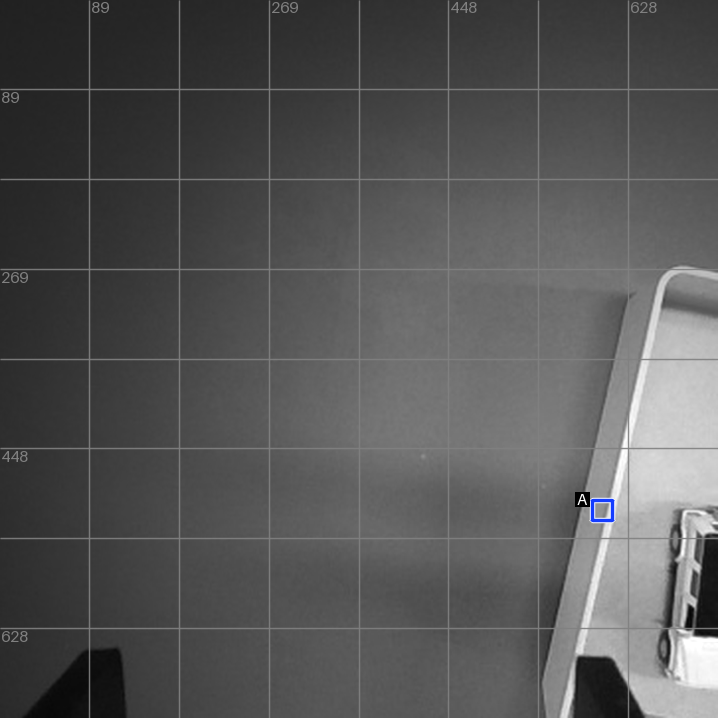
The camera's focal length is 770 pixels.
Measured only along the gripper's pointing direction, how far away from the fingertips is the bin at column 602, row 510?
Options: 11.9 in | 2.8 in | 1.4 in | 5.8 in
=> 11.9 in
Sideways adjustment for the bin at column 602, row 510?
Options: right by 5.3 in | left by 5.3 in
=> right by 5.3 in
